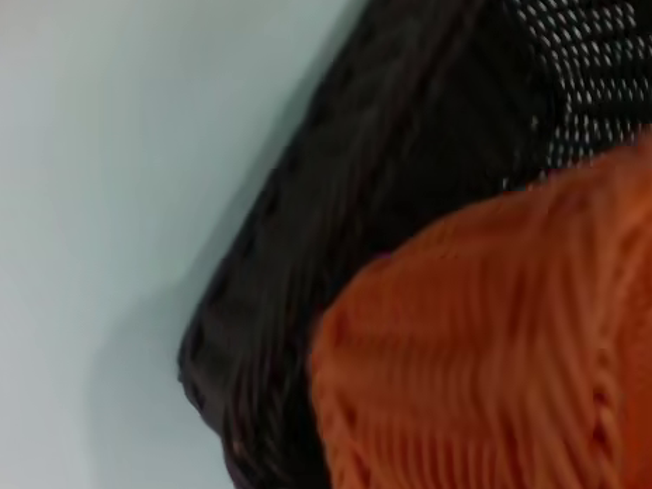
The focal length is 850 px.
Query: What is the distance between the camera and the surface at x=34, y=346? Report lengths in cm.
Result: roughly 30.5 centimetres
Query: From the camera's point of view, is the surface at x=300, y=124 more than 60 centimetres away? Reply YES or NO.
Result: NO
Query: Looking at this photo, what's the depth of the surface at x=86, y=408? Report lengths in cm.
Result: roughly 32.2 centimetres
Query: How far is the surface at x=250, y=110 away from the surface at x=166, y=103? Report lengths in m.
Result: roughly 0.039 metres
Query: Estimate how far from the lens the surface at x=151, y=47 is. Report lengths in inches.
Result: roughly 12.5 inches
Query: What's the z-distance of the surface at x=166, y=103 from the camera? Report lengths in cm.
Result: roughly 32.4 centimetres
